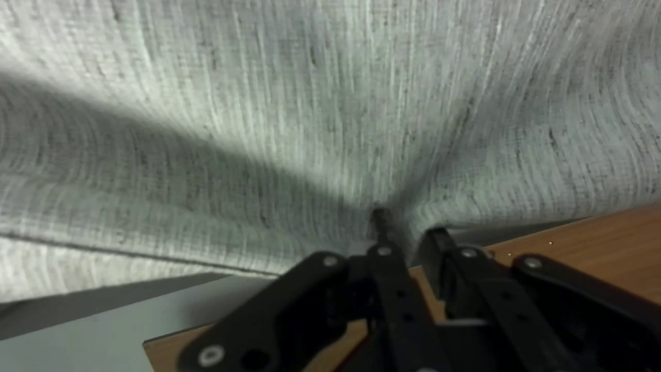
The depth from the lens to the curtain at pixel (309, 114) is 15.1 centimeters.
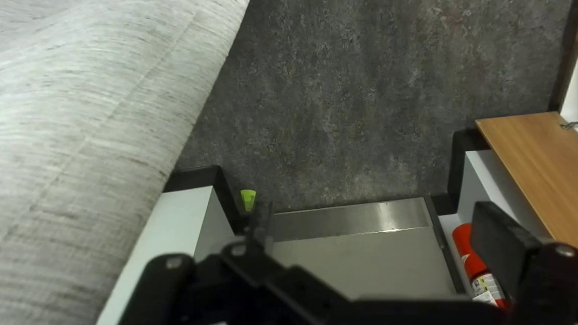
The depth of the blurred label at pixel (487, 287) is 117.3 centimeters.
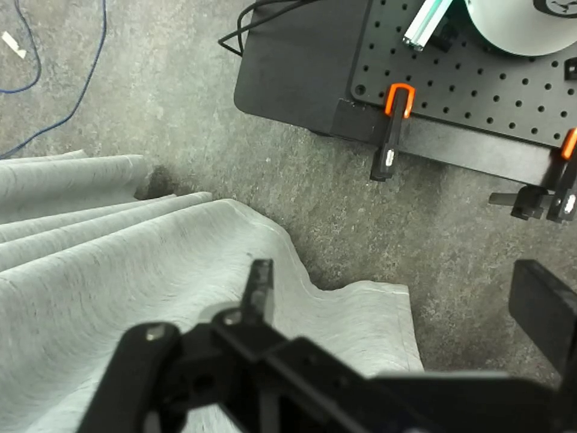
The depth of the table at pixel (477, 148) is 50.6 centimeters.
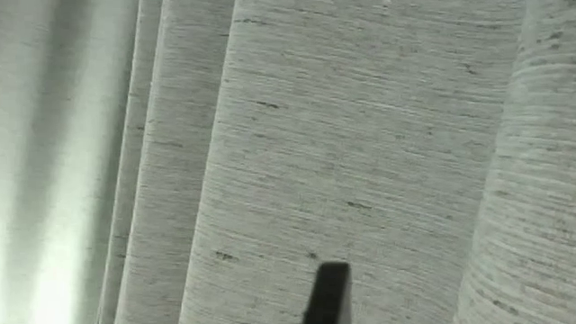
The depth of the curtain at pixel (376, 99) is 34.7 centimeters.
